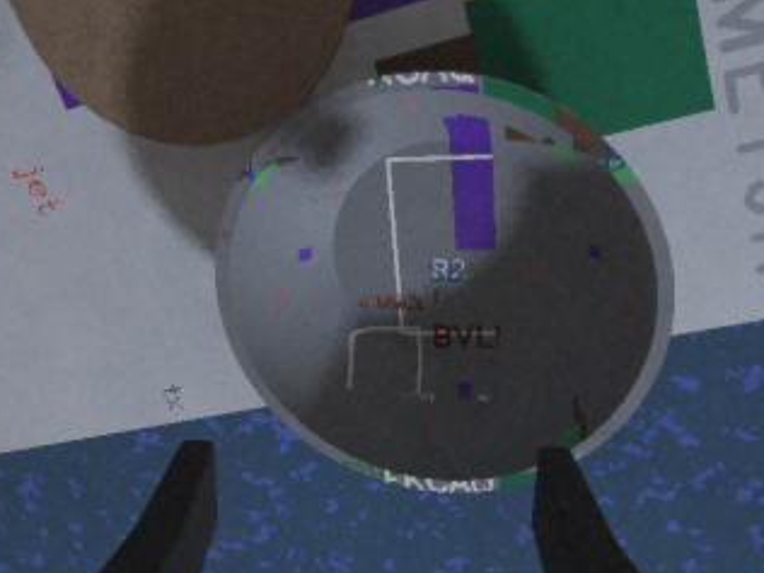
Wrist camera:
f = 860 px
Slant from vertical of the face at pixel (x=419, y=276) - 90°
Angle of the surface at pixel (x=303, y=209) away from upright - 43°
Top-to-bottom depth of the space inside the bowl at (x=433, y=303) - 2.7 centimeters
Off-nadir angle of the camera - 27°
